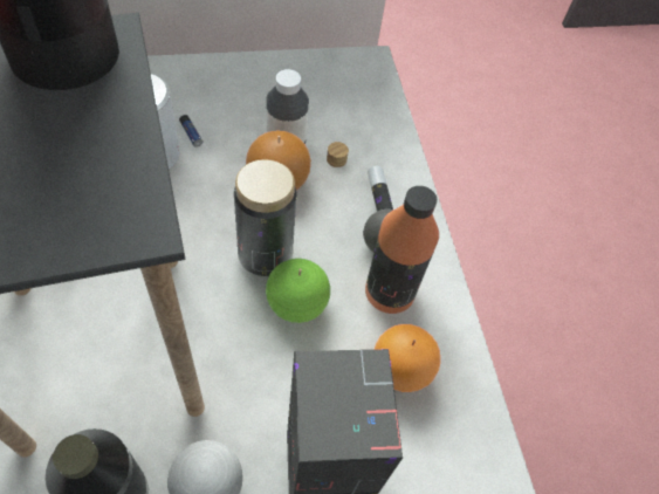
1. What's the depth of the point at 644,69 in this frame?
roughly 245.7 cm
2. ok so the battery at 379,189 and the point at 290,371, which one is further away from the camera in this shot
the battery at 379,189
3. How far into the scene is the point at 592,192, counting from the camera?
roughly 207.3 cm
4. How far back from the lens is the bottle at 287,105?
roughly 76.0 cm
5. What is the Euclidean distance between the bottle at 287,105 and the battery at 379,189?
roughly 15.5 cm
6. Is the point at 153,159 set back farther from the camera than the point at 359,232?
no
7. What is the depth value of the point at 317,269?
roughly 66.4 cm
